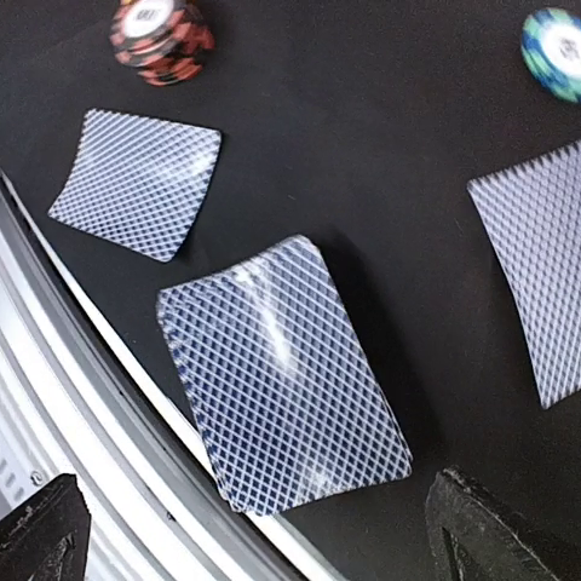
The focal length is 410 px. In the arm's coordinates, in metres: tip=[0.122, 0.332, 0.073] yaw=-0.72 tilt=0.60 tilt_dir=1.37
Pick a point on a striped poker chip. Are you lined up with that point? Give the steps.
Striped poker chip: pixel (567, 57)
Where the gripper would land if it went straight down: (298, 446)
Gap right in the image ~ 0.120 m
Gap up in the image ~ 0.147 m
Image right, in the arm's axes = (cos(yaw), sin(yaw)) = (cos(-0.72), sin(-0.72)) = (0.752, -0.659)
Image up, in the arm's axes = (-sin(yaw), cos(yaw)) = (0.659, 0.752)
Move = gap right * image right + gap up * image up = 0.120 * (0.752, -0.659) + 0.147 * (0.659, 0.752) = (0.187, 0.031) m
Goal = tip + move = (0.122, 0.332) + (0.187, 0.031) = (0.309, 0.363) m
Length of the move = sqrt(0.187**2 + 0.031**2) = 0.190 m
Lined up (within 0.02 m)? 0.190 >= 0.02, so no
